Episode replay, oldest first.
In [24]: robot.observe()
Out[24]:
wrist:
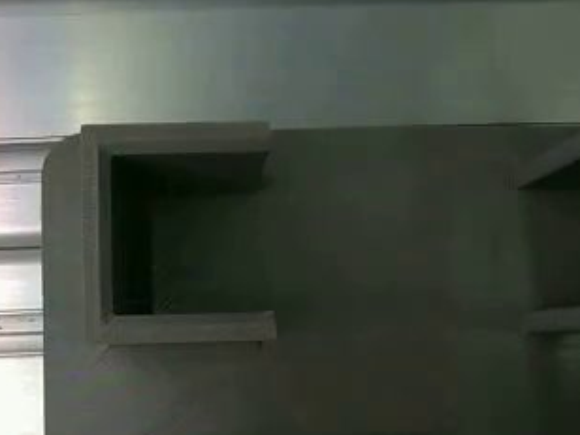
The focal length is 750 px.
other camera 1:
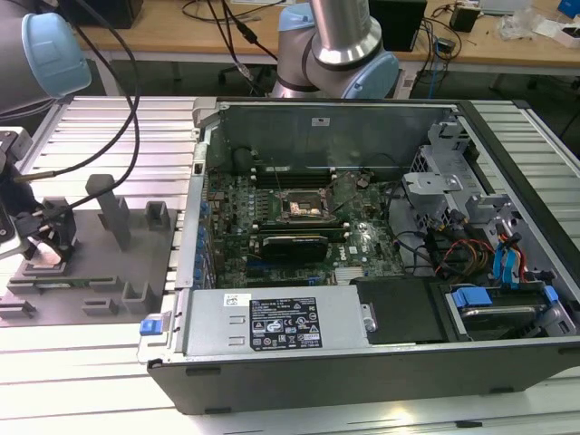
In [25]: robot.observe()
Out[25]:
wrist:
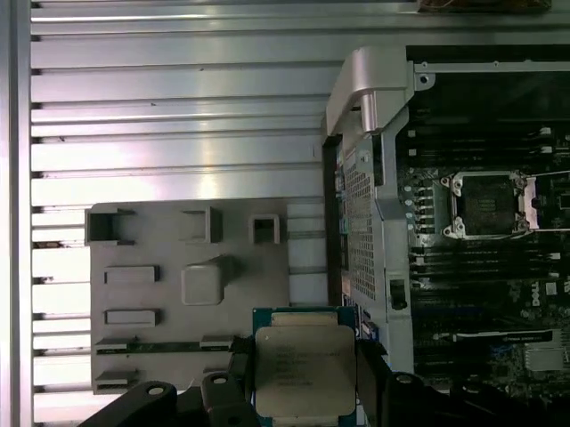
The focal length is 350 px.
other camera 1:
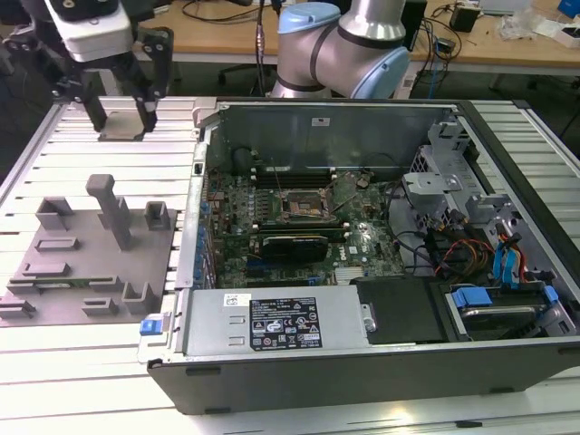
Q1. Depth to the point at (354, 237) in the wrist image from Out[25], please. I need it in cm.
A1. 31.8 cm

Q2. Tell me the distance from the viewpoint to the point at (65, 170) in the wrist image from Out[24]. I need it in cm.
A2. 16.6 cm

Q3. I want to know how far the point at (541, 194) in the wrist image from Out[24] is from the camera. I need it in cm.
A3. 17.8 cm

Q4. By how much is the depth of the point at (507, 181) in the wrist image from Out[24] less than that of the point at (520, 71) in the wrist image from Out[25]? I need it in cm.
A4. 6.5 cm

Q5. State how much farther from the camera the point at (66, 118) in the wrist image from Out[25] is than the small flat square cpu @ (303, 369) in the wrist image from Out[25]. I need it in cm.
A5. 25.5 cm

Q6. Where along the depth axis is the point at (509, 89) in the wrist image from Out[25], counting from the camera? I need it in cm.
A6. 28.8 cm

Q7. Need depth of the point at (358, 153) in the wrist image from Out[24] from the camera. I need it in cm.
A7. 17.5 cm

